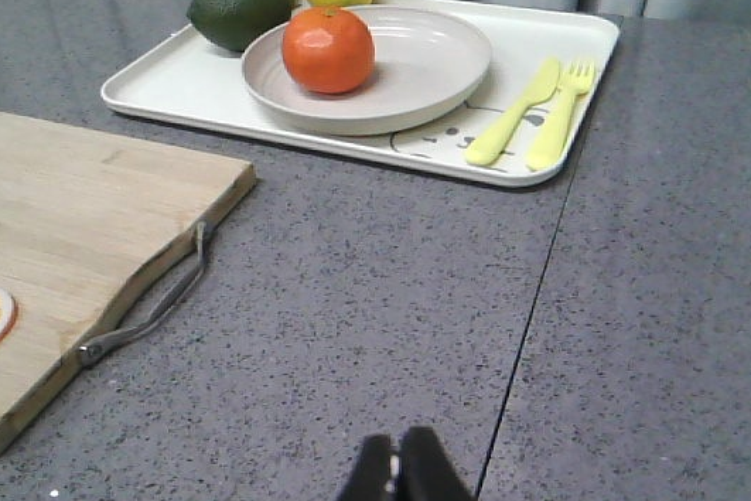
Question: The tray at (187, 82) lands on which side, right or left, if the image is flipped side-to-side?
Answer: right

Question: To slide the orange at (328, 41) toward the yellow-green knife at (488, 146), which way do I push it, left or right, from the camera's view?
Answer: right

